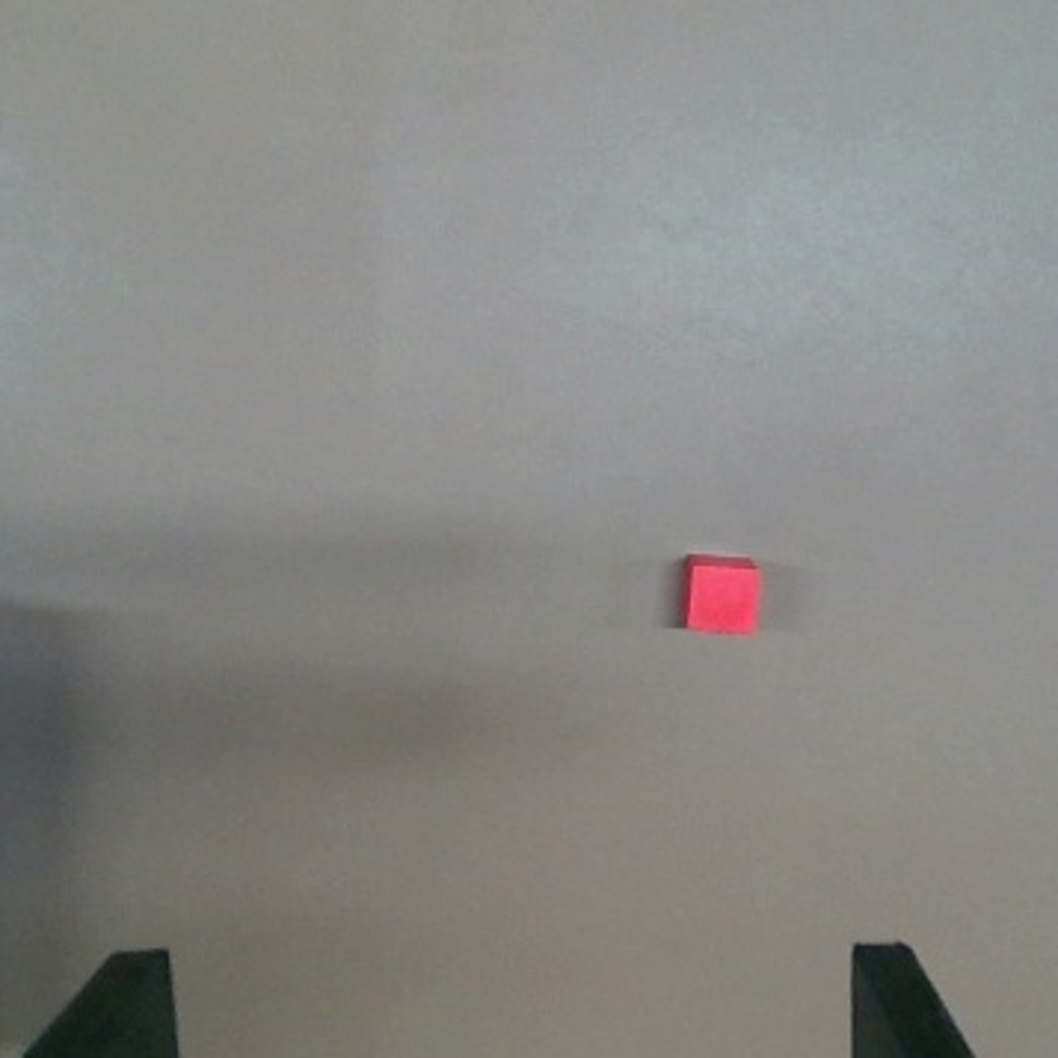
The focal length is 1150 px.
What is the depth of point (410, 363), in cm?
61.1
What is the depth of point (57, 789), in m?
0.65
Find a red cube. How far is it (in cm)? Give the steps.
Position in the image: (718, 585)
Edge pixels: (686, 594), (760, 594)
Size in pixels = 760 - 686 = 74 px
True size ~ 3.9 cm
Depth = focal length * true size / size in pixels = 1150 * 3.9 / 74 = 60.6 cm
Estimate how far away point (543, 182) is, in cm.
59.6
